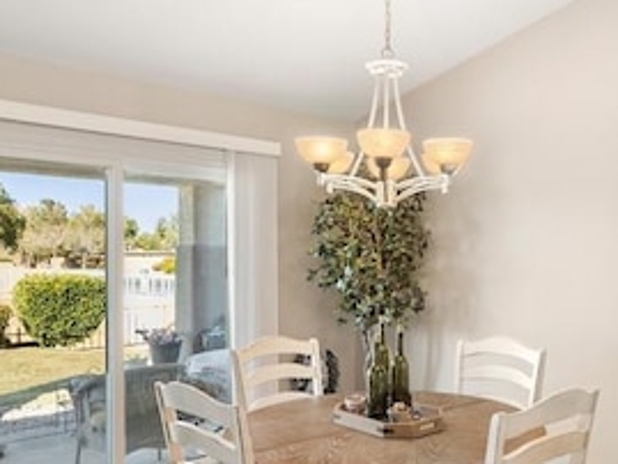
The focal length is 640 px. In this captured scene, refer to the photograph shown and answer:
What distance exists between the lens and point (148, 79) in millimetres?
3825

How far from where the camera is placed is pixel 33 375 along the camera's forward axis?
3584mm

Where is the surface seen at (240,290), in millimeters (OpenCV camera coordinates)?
(-392, 373, 4120)

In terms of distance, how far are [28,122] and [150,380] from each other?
1520 mm

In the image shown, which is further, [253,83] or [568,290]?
[253,83]

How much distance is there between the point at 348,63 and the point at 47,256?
1.97 meters

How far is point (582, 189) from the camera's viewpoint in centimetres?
337

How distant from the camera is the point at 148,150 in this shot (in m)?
3.85

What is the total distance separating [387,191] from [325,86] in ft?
6.66

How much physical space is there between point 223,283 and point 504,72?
217cm

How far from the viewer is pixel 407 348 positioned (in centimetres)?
437

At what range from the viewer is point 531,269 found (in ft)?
11.8

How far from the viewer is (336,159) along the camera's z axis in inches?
91.6

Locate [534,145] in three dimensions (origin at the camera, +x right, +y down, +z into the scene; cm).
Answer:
(133, -50, 363)

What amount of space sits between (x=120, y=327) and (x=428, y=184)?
2186 mm

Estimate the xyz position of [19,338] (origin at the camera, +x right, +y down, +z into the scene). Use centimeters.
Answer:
(-141, 55, 353)

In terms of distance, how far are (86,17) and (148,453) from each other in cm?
236

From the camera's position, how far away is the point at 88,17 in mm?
3243

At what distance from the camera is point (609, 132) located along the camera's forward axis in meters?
3.26
